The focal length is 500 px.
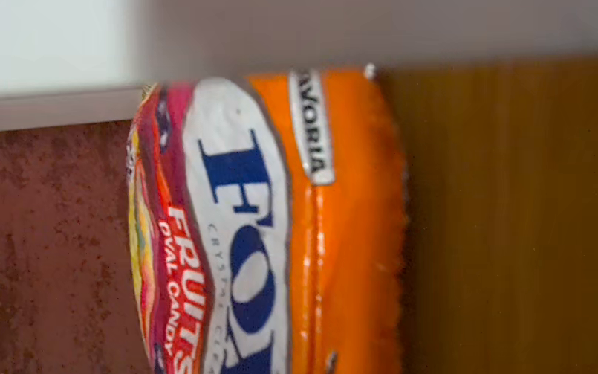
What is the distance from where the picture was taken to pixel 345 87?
0.080 metres

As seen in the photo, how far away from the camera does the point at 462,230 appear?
70mm

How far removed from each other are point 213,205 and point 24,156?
15.2 cm

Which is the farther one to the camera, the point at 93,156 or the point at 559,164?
the point at 93,156

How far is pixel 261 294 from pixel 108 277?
0.537 feet

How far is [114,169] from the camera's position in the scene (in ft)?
0.752

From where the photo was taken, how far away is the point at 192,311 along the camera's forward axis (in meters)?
0.119

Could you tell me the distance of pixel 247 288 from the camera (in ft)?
0.324

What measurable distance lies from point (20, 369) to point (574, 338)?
0.237 meters

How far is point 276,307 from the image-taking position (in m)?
0.091

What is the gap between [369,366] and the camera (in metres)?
0.077

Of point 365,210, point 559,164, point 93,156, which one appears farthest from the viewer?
point 93,156

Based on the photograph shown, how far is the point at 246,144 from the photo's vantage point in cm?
9.6

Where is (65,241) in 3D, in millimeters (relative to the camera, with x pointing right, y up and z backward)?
(-112, -24, -223)

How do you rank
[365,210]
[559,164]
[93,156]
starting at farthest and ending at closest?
[93,156] > [365,210] > [559,164]

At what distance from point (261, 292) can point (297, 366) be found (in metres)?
0.015

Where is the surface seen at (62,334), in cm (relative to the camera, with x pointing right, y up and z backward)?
(-11.5, -6.7, -22.5)

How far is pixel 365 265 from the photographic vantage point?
0.252 ft

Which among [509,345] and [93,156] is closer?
[509,345]

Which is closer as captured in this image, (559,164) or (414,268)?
(559,164)

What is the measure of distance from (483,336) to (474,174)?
1.9 centimetres

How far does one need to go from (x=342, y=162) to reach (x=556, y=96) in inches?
1.19

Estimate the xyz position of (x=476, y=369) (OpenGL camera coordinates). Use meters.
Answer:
(0.022, -0.022, -0.069)
